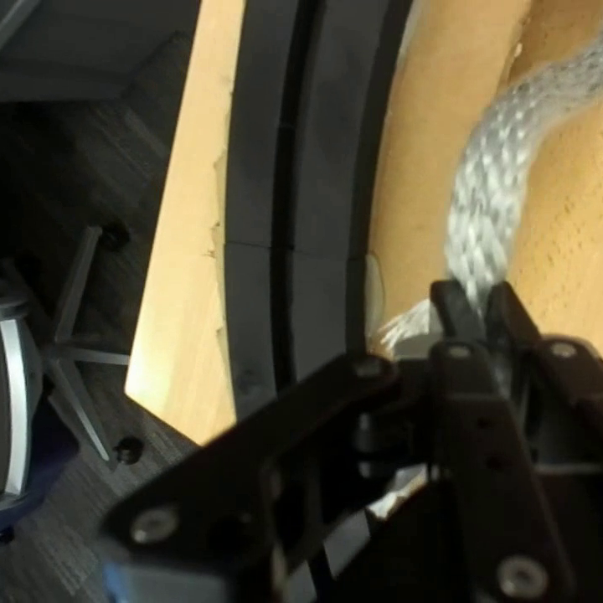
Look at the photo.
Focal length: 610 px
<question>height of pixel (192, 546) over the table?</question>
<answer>approximately 23.8 cm</answer>
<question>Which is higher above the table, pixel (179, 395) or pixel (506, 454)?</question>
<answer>pixel (506, 454)</answer>
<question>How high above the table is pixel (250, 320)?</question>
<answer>approximately 7.6 cm</answer>
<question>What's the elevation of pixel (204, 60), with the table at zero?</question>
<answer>approximately 0.0 cm</answer>
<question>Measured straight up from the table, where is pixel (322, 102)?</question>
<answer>approximately 7.6 cm</answer>
